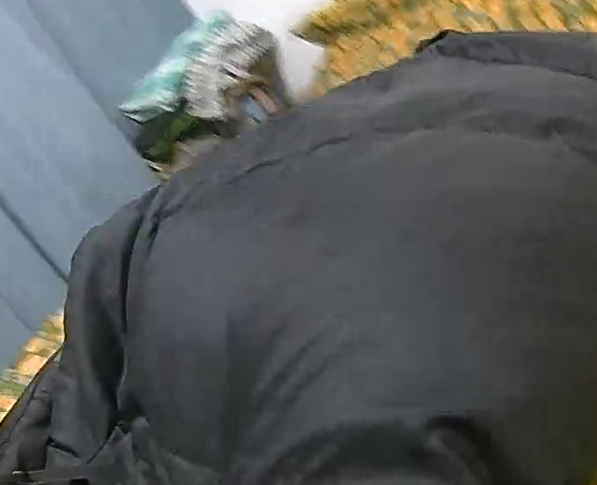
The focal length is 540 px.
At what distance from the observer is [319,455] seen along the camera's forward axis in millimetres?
86

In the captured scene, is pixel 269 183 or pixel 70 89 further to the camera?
pixel 70 89

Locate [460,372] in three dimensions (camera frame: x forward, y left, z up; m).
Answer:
(0.088, -0.028, -0.022)

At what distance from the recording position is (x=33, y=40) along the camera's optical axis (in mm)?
1810

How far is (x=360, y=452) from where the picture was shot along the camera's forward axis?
0.08m

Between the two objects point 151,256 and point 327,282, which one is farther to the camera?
point 151,256

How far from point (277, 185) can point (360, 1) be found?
60.78 inches

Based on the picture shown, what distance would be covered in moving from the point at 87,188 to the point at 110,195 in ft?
0.32

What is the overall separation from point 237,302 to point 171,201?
67 mm

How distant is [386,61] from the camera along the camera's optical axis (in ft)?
4.29

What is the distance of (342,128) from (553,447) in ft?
0.33

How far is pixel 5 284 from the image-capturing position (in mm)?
1689

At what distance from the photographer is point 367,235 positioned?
0.12 meters

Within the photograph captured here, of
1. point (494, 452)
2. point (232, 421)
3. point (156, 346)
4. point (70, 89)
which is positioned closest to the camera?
point (494, 452)

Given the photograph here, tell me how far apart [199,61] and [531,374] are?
2185 millimetres

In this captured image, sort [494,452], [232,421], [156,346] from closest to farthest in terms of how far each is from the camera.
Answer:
[494,452]
[232,421]
[156,346]

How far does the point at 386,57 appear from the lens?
4.323 feet

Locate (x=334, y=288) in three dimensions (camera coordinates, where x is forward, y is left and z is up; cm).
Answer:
(10.9, -0.7, -0.9)

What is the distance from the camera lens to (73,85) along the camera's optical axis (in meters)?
1.90

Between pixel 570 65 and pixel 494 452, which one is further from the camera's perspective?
pixel 570 65

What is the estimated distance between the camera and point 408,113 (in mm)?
143

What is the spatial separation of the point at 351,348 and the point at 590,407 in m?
0.05

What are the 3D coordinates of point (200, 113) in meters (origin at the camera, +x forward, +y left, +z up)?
(2.078, 0.383, 0.522)
